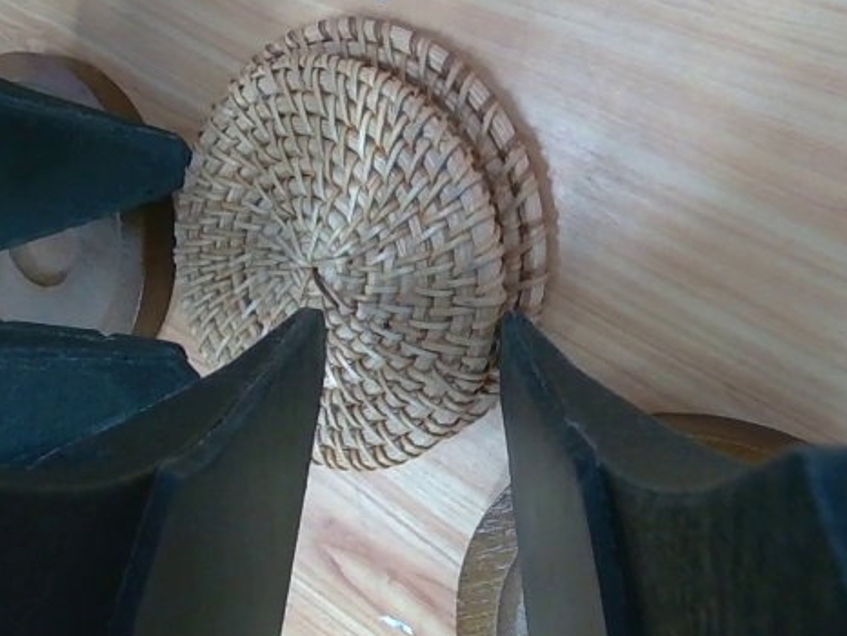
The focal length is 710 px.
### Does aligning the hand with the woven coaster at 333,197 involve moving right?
No

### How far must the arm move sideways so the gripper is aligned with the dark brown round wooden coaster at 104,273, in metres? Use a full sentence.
The TCP must translate sideways to align with the dark brown round wooden coaster at 104,273, by 0.096 m to the left.

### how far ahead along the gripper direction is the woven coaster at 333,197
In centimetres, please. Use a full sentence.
Moving straight along its axis, the tool tip reaches the level of the woven coaster at 333,197 after 3.2 cm.

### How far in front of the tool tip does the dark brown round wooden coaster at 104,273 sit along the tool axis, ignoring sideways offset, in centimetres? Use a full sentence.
The along-axis distance from the fingertips to the dark brown round wooden coaster at 104,273 works out to 4.9 cm.

